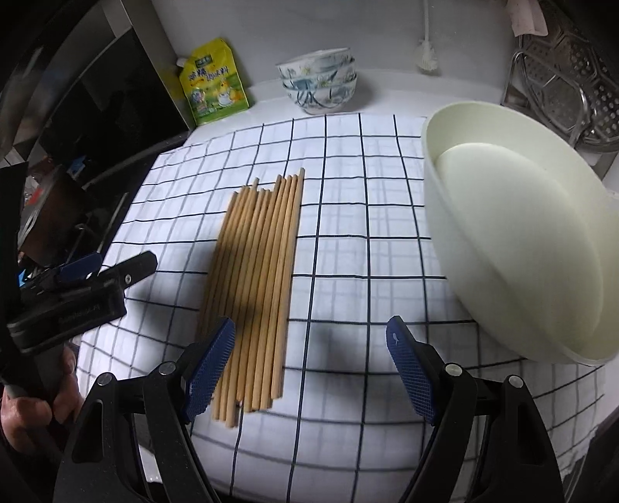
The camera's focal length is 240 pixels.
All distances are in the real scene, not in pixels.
What's the as-the-crow-flies distance from the spot at pixel x=179, y=194 to the spot at pixel x=436, y=284? -> Just about 340 mm.
What's the as-the-crow-flies distance from the spot at pixel x=243, y=91 to the spot at pixel x=354, y=166? -> Just about 312 mm.
What's the as-the-crow-flies distance from the spot at pixel x=235, y=146 to the spot at pixel x=149, y=387? -> Just about 339 mm.
How far is the spot at pixel x=354, y=166 from where the picture was taken? -> Roughly 258 mm from the viewpoint.
Guess how far the spot at pixel x=144, y=230 is from the lens. -> Its depth is about 280 mm.
farther from camera: the spot at pixel x=179, y=194 or the spot at pixel x=243, y=91? -> I'd go with the spot at pixel x=243, y=91.
Say the depth of the spot at pixel x=149, y=387. -> Looks like 58 mm.
